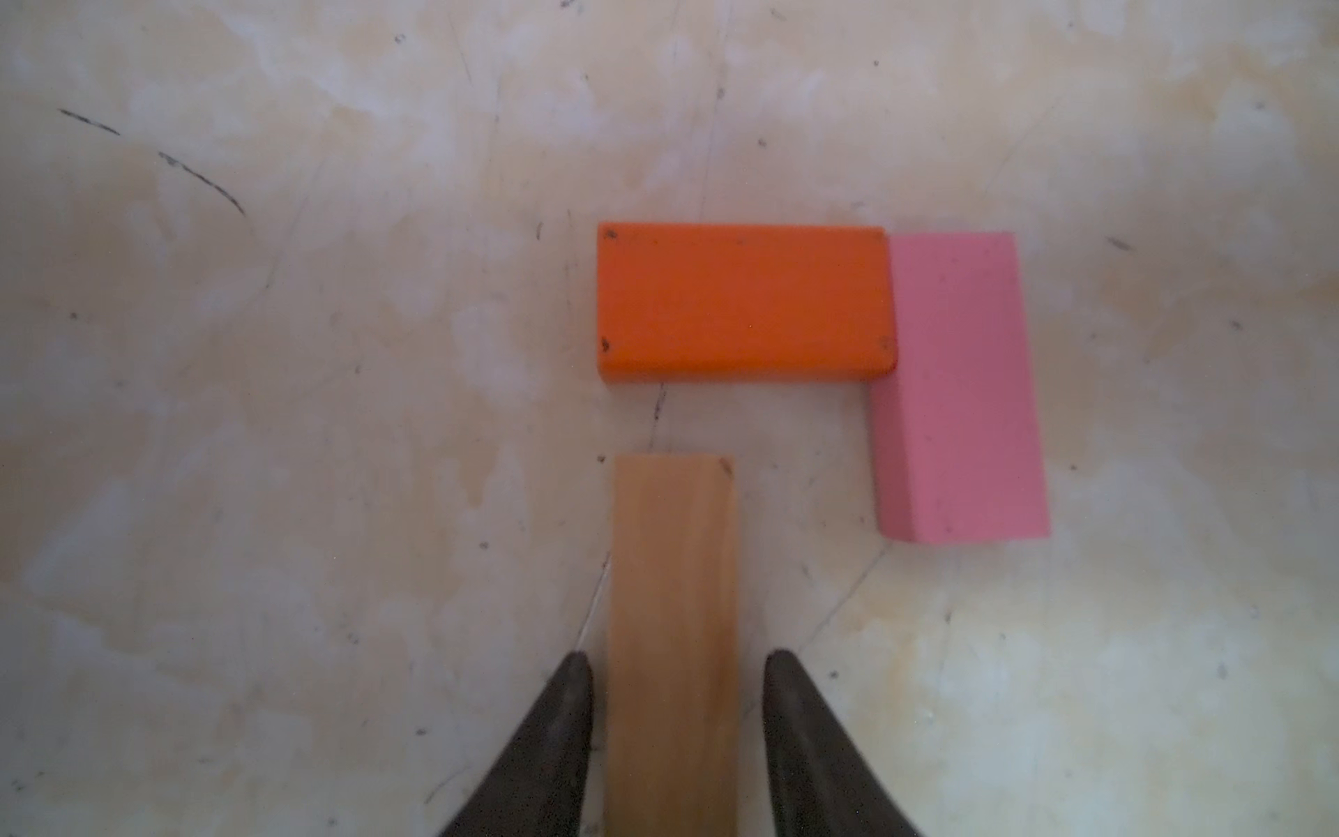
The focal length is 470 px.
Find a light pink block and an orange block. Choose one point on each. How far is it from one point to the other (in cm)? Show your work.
Light pink block: at (955, 440), depth ≈ 9.4 cm
Orange block: at (722, 300), depth ≈ 9.4 cm
Gap in the image plane ≈ 5.3 cm
Depth gap = 9.4 - 9.4 = 0.0 cm
Distance = sqrt(gap in the image plane^2 + depth gap^2) = sqrt(5.3^2 + 0.0^2) = 5.3 cm
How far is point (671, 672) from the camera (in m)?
0.088
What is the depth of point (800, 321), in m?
0.095
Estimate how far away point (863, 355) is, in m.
0.095
